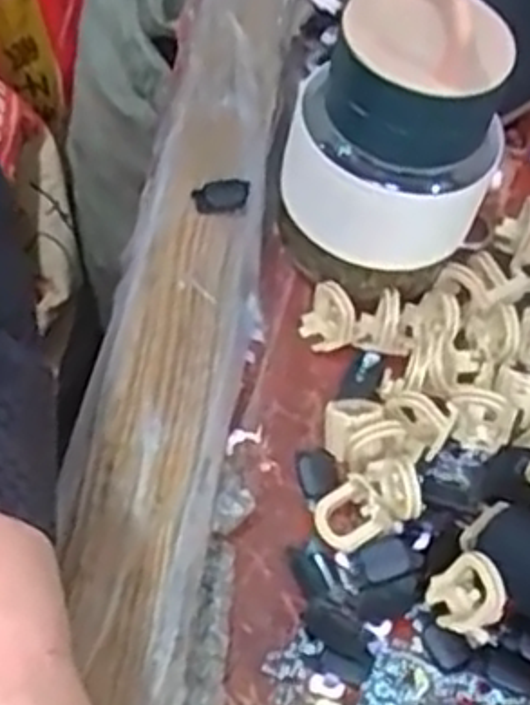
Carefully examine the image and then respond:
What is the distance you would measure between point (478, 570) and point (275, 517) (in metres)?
0.073

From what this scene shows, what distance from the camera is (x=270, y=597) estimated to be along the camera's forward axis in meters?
0.352

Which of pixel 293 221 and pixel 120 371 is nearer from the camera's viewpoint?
pixel 120 371

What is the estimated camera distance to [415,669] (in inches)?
13.33

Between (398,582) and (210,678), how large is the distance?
0.071 m

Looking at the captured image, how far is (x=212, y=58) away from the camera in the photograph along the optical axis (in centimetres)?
48.5

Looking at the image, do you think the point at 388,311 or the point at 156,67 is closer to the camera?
the point at 388,311

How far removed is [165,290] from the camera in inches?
15.86

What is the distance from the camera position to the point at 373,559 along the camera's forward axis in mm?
358

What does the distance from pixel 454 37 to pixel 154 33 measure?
0.465m

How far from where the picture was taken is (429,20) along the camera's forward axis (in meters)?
0.365

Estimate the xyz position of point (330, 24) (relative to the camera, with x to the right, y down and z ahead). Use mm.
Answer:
(32, -160, 522)

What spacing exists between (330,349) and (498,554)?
11.2 cm

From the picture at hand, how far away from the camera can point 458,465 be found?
0.386 meters

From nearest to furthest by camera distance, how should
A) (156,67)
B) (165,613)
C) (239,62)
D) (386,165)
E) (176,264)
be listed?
(165,613), (386,165), (176,264), (239,62), (156,67)

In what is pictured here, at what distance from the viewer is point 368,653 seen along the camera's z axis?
0.339m

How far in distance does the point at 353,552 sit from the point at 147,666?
8.2 cm

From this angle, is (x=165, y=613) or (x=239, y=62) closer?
(x=165, y=613)

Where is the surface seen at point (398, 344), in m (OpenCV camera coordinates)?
(0.053, -0.003, 0.414)

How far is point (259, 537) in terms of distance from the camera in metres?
0.362

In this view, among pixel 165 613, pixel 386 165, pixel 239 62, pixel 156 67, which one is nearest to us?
pixel 165 613

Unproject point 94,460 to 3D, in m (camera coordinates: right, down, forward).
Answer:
(-0.056, 0.036, 0.353)

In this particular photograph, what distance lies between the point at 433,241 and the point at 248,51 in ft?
0.493
